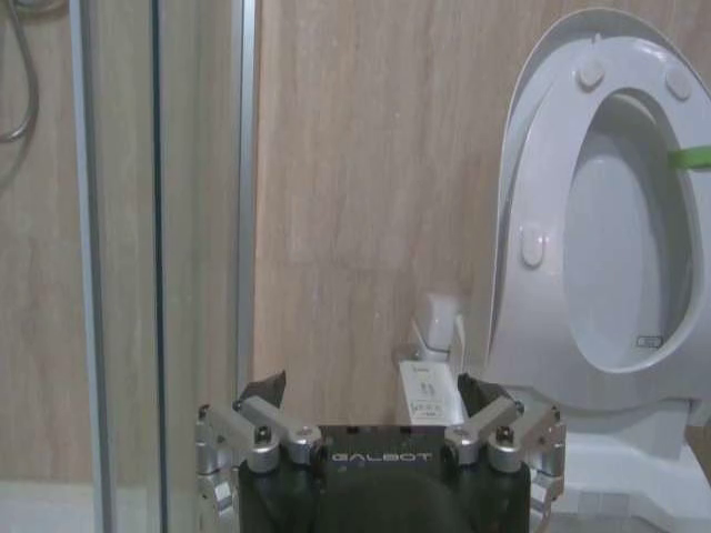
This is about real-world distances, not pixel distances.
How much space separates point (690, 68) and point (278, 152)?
2.354ft

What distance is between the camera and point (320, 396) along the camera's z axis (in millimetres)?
863

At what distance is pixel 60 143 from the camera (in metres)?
0.76

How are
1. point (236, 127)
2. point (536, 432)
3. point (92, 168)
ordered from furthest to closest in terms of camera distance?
point (236, 127), point (92, 168), point (536, 432)

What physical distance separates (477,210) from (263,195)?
48.3 cm

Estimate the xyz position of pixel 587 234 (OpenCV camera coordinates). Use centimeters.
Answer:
(36.3, -4.0, 56.6)

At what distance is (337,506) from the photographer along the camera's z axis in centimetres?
11.7

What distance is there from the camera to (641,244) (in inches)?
22.18

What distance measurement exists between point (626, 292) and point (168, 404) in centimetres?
70.6

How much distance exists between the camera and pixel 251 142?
2.491 ft

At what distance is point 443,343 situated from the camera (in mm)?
667

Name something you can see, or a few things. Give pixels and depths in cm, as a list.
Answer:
- raised lid (617,255): 56.7 cm

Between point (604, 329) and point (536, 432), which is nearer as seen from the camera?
point (536, 432)

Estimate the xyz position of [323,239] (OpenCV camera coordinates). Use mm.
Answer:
(-78, -51, 823)

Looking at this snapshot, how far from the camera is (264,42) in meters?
0.76

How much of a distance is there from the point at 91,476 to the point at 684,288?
1189mm

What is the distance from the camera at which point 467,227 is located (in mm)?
844

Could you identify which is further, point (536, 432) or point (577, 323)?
point (577, 323)
